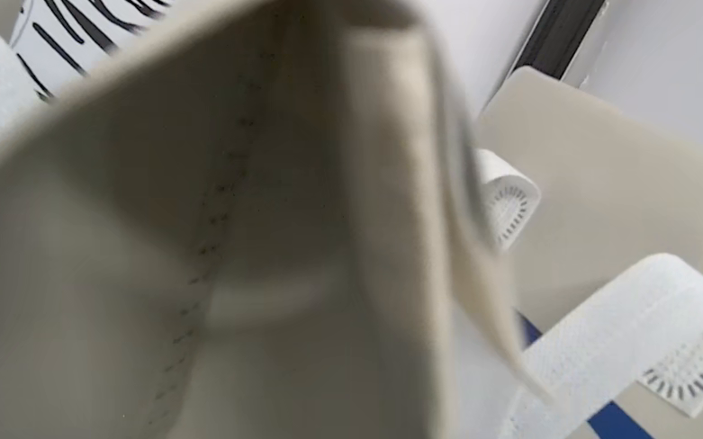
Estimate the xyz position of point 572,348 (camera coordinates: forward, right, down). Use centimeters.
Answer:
(17.3, 6.2, 3.5)

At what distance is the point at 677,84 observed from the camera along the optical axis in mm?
464

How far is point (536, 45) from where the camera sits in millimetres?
541

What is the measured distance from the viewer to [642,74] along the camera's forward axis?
0.489 meters

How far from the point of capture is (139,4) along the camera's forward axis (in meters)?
0.414

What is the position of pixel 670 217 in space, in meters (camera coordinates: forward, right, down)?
(0.207, 0.105, 0.000)

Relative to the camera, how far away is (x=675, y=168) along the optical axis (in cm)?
21.3

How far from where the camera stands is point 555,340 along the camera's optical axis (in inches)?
6.88

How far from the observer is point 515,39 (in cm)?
55.4

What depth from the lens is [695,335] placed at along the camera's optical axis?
167 millimetres

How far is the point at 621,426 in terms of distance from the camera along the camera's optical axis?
0.182 metres
